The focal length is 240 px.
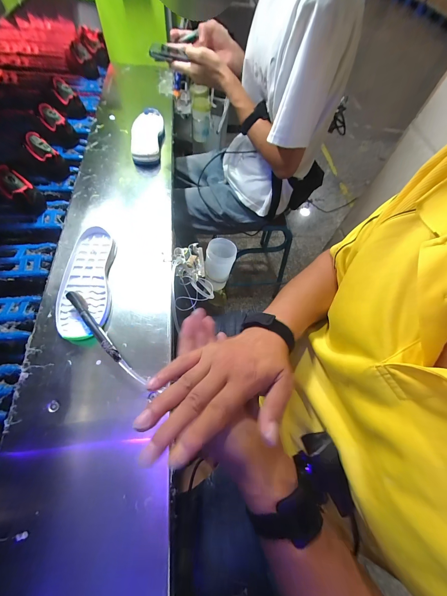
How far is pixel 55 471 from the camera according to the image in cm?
45.3

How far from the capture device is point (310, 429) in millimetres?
285

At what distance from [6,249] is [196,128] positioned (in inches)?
32.14

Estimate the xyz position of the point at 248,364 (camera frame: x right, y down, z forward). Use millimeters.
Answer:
(25, 65, 234)

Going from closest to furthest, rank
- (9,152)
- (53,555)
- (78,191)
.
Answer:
(53,555) < (78,191) < (9,152)

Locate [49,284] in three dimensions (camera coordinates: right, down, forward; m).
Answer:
(-0.336, -0.025, 0.462)

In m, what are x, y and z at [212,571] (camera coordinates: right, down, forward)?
(-0.017, 0.430, 0.378)

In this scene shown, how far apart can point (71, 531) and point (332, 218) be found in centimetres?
186.2

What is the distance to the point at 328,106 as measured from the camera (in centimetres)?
52.0

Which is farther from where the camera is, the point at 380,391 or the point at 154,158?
the point at 154,158

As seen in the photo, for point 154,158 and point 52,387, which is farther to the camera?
point 154,158

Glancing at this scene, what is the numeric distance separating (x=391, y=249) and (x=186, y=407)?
9.61 inches

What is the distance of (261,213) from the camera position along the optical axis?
748 millimetres

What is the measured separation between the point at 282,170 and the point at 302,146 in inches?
2.94

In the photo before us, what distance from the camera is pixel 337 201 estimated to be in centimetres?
179.3

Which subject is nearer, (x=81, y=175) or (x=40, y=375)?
(x=40, y=375)

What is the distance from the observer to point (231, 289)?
1305mm

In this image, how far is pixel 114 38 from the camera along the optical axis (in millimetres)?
871

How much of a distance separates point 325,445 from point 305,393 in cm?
7.7

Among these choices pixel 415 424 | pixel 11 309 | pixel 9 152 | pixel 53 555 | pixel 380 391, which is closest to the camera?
pixel 415 424

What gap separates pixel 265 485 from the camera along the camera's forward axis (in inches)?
8.04

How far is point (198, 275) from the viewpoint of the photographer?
0.575m

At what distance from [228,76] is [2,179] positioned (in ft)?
1.801
